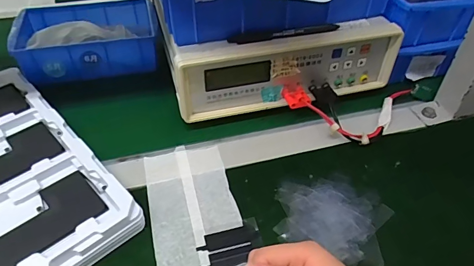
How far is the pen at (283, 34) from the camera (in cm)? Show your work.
Edges: (226, 40), (339, 25)
True size parallel to the image plane ≈ 13.8 cm
Size in the image = sqrt((339 - 226)^2 + (40 - 25)^2) = 114 px
Focal length ≈ 380 px
Depth = focal length * true size / size in the image = 380 * 13.8 / 114 = 46.0 cm
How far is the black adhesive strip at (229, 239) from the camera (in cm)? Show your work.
Edges: (196, 248), (255, 234)
True size parallel to the image plane ≈ 6.0 cm
Size in the image = sqrt((255 - 196)^2 + (248 - 234)^2) = 61 px
Depth = focal length * true size / size in the image = 380 * 6.0 / 61 = 37.4 cm
